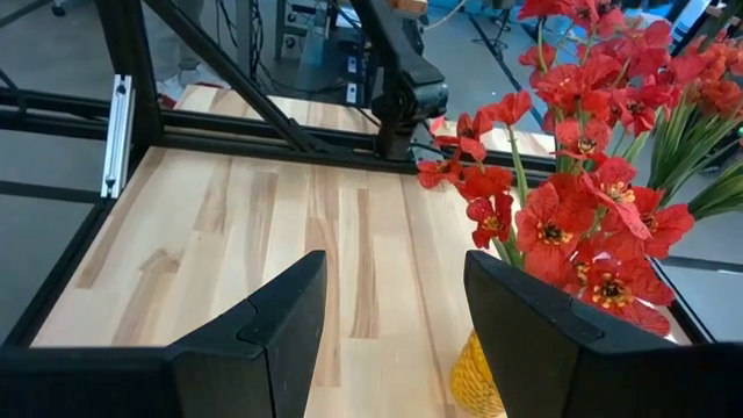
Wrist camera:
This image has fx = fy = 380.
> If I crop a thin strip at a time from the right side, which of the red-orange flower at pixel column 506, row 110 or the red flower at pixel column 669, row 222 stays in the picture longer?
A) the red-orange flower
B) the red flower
A
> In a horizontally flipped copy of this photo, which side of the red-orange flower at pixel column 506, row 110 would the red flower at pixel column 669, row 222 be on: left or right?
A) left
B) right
A
